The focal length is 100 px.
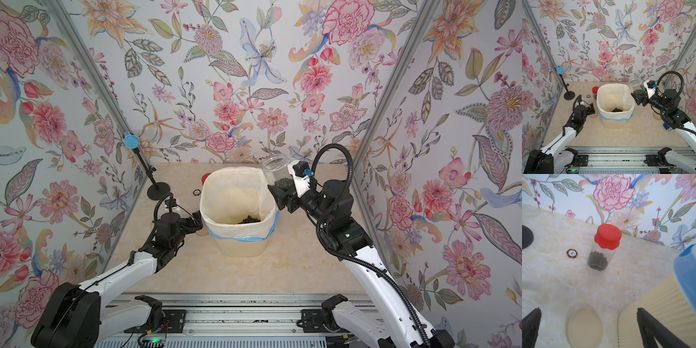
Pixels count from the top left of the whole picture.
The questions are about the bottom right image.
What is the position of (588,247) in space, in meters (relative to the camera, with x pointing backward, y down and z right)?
(-0.387, -0.054, -0.085)

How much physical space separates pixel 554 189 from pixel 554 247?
248mm

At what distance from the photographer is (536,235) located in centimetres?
31.1

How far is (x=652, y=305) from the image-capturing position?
0.597 feet

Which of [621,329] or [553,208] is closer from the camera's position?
[621,329]

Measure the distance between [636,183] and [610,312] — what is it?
17.38 inches

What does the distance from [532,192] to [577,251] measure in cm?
32.7

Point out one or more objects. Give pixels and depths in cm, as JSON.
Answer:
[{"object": "beige lid", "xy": [585, 326], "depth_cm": 22.7}, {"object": "red-capped jar", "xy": [602, 249], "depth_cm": 25.6}]

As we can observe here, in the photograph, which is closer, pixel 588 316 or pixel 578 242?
pixel 588 316

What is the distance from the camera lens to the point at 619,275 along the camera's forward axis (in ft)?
1.199

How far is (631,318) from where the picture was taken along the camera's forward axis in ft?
0.731

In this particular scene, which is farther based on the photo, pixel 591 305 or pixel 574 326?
pixel 591 305

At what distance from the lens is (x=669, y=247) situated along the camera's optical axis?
649 mm

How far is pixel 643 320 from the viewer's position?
0.308 ft

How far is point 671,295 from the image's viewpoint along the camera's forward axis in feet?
0.516

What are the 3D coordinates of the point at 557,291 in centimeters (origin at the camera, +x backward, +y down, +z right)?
(-24.2, 7.6, -13.9)

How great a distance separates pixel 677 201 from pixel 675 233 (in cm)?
16.4

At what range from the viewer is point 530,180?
0.335 m
